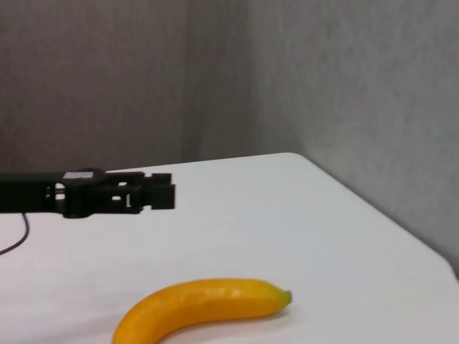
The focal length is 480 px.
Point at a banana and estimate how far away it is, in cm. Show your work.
Location: (205, 300)
Endpoints: (118, 326), (276, 286)
Span in pixels = sqrt((276 - 118)**2 + (326 - 286)**2) = 163 px
Real span ~ 15.7 cm
Distance from the camera = focal length * real span / span in pixels = 480 * 15.7 / 163 = 46.2 cm
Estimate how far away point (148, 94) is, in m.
1.573
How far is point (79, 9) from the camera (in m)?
1.411
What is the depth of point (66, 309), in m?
0.484
